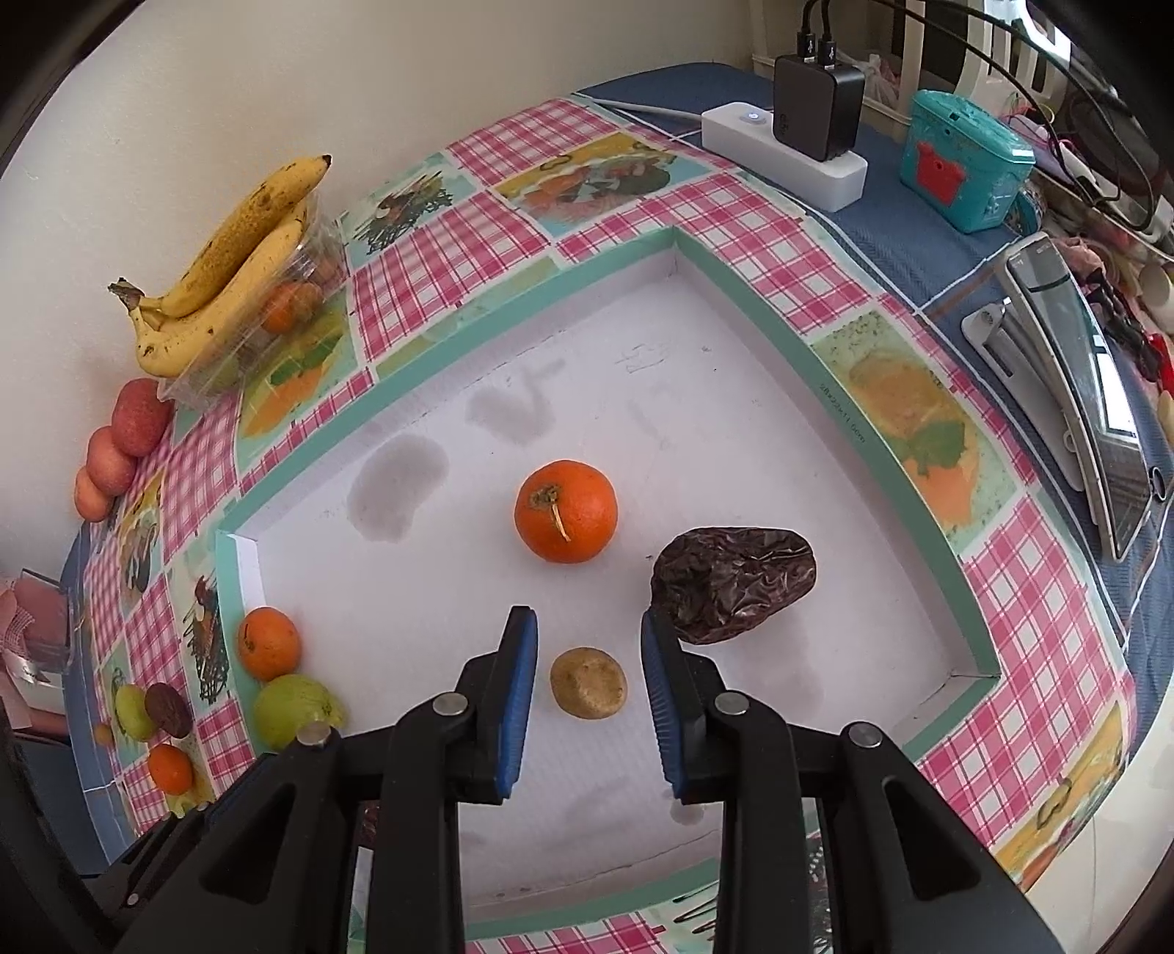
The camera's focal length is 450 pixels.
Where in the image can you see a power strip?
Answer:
column 782, row 151
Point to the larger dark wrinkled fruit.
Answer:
column 734, row 577
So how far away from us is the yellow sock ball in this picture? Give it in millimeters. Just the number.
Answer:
can't see any yellow sock ball
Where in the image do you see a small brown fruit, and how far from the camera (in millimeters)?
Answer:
column 589, row 683, 135 mm
